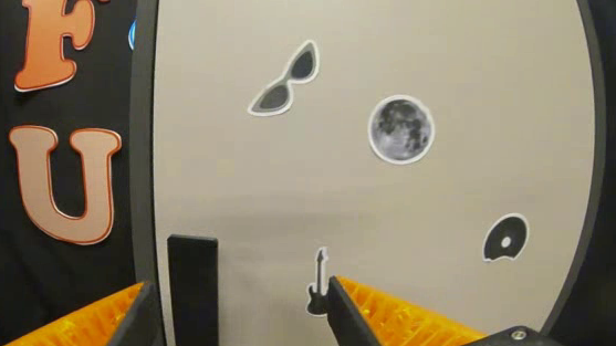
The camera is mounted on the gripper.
**Question:** Find out if pixel (197, 14) is farther than 500 millimetres from the camera
**Answer:** Nope.

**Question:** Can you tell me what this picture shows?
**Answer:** Orange gripper fingers reach toward a pale panel decorated with stickers or magnets of sunglasses, a moon, a guitar and a dark rounded shape, with large orange letters on a black background to the left.

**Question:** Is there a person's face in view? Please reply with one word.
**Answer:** No

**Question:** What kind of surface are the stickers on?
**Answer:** A smooth, pale, flat panel

